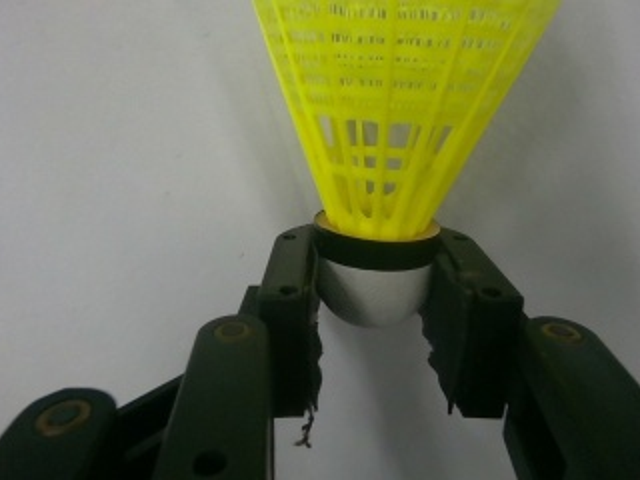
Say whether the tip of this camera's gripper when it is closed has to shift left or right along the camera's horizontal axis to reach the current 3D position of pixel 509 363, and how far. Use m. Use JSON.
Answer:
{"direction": "right", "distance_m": 0.020}

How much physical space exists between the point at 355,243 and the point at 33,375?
0.111 metres

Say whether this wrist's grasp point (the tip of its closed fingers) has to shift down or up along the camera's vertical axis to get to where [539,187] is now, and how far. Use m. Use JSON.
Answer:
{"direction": "up", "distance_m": 0.021}

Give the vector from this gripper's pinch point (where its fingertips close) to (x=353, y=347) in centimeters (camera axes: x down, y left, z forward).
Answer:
(2.4, 0.1, 1.0)

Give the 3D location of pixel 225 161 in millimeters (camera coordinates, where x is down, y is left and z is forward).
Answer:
(-21, 26, 118)

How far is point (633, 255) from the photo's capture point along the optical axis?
0.381 feet

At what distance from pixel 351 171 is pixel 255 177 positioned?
0.187ft

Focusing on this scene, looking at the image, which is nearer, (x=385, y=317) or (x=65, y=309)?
(x=385, y=317)

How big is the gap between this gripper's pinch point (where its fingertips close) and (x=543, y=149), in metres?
0.058

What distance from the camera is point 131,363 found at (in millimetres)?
125

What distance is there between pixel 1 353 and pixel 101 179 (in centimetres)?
5.9

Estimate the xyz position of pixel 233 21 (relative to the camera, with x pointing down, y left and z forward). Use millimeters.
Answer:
(-57, 23, 114)

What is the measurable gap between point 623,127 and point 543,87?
24 millimetres

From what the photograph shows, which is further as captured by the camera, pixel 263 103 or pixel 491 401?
pixel 263 103

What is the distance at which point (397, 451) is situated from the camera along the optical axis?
12.4 cm

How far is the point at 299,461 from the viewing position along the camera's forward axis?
0.126 meters

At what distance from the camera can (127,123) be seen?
0.118 m

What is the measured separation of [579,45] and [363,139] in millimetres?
86

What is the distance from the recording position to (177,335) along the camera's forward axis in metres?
0.123

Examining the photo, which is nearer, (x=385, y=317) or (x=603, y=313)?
(x=385, y=317)

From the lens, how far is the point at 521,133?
0.114 meters

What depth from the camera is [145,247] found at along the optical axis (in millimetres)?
121

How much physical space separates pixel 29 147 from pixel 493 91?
120 millimetres

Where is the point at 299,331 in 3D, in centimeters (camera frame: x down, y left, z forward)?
(1.4, 0.3, 6.6)

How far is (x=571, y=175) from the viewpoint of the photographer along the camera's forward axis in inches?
4.52
